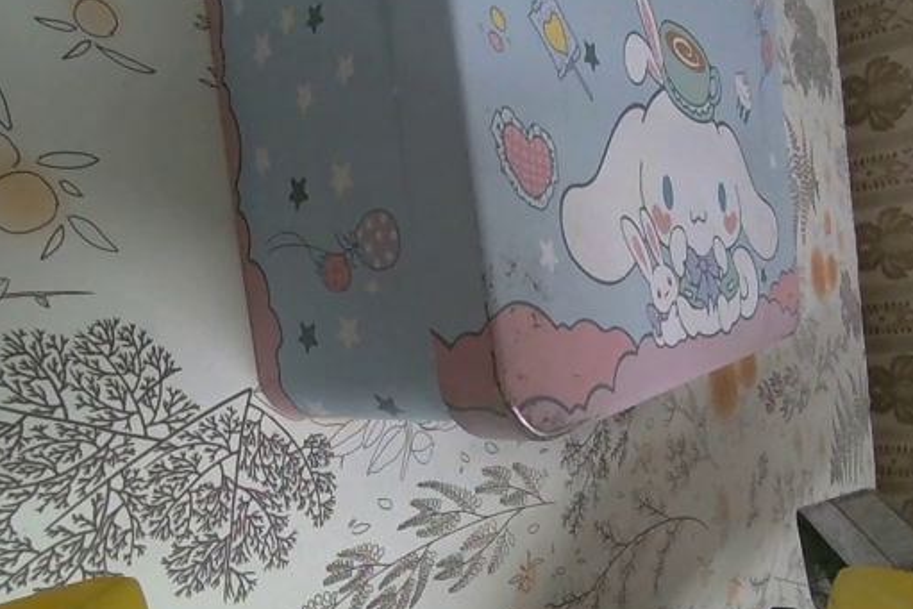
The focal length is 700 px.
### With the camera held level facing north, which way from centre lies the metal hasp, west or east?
east

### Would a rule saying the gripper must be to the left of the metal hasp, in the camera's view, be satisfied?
yes

